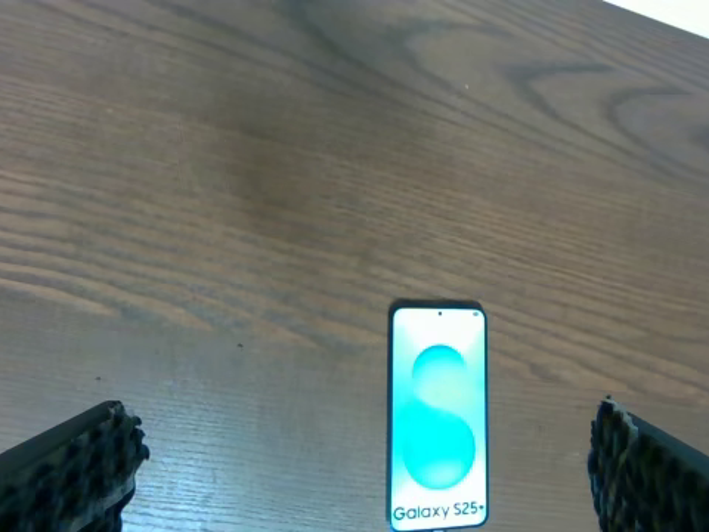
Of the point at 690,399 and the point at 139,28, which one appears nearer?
the point at 139,28

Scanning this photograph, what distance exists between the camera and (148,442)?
1.019 feet

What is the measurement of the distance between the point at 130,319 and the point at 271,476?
0.140 m

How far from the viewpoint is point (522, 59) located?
16.02 inches

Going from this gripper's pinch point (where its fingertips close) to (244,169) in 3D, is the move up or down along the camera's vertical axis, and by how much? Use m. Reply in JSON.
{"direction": "up", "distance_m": 0.103}

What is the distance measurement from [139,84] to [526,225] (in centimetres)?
30.9

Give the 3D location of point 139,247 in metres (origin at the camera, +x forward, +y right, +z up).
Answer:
(0.324, -0.143, 0.012)

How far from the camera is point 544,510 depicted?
1.184 ft

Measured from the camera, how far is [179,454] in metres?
0.313

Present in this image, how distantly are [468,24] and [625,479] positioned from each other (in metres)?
0.400

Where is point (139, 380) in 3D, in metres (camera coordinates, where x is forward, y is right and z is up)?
(0.314, -0.139, -0.074)

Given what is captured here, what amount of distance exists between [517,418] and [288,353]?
0.183 m

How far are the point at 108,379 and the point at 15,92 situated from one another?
0.198 metres

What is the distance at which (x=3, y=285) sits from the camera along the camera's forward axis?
11.99 inches

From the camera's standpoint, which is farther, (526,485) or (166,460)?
(526,485)

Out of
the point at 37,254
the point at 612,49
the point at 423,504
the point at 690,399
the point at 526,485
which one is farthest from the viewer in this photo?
the point at 612,49

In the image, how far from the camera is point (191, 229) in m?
0.332

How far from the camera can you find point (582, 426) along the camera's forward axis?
377 millimetres

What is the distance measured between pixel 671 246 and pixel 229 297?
1.250 ft

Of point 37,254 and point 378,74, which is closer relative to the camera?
point 37,254

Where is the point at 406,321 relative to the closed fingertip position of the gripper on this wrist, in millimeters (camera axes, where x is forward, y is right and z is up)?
(254, 36, -7)

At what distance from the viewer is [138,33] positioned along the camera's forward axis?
341 millimetres

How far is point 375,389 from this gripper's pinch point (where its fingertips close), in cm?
25.7

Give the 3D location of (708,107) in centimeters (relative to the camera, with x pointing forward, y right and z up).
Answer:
(44.7, 34.1, 15.3)

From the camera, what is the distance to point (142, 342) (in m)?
0.317

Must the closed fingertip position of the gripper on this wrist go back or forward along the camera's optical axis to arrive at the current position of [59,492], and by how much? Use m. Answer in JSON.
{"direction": "back", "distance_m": 0.018}

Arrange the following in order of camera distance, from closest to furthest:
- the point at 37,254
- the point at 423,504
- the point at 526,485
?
the point at 37,254 → the point at 423,504 → the point at 526,485
